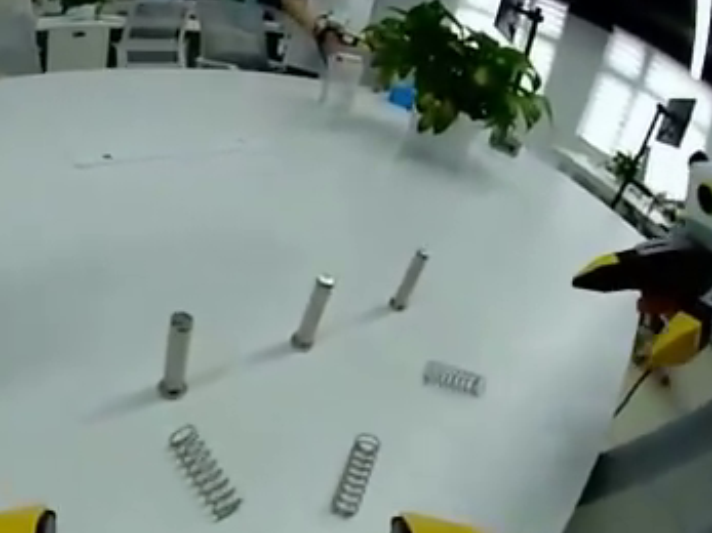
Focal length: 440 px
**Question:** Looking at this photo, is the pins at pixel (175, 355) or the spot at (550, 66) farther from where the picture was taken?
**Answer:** Farther: the spot at (550, 66)

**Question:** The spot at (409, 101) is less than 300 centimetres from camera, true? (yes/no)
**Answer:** Yes

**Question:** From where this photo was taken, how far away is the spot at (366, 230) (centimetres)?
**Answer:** It's about 49.2 centimetres away.

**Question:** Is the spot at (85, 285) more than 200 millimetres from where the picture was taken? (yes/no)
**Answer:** Yes

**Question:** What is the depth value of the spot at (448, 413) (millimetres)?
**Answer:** About 299 millimetres.

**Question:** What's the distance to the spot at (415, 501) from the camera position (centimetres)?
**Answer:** It's 22.8 centimetres away.

